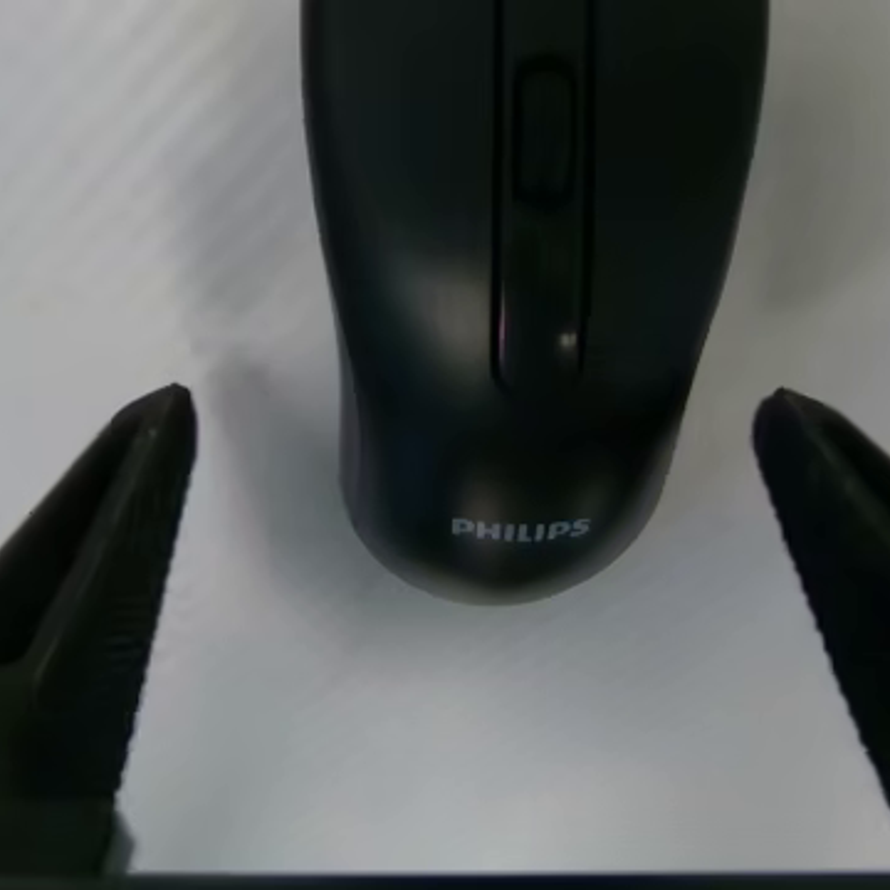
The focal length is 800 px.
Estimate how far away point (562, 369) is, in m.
0.11
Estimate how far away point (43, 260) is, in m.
0.13
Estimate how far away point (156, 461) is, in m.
0.10
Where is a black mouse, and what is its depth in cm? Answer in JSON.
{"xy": [535, 124], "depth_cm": 9.8}
